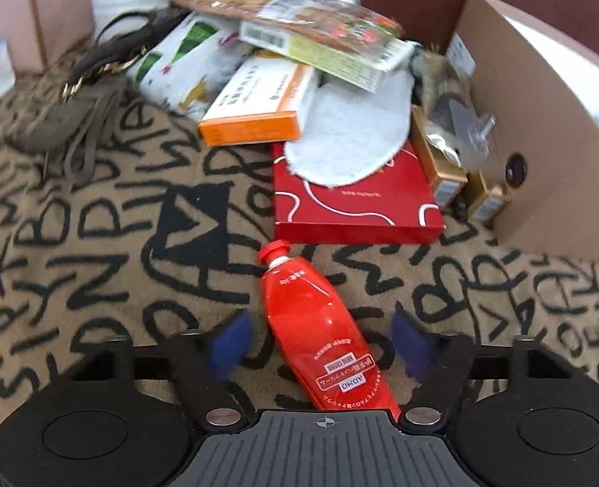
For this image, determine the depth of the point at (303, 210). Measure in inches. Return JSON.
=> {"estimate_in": 7.2}
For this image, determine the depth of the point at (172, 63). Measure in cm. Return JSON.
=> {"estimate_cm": 22.1}
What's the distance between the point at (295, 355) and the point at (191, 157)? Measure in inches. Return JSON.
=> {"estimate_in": 5.7}
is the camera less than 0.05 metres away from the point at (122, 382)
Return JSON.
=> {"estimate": false}
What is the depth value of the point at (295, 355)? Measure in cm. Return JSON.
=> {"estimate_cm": 14.4}
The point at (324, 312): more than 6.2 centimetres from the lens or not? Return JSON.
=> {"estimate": true}
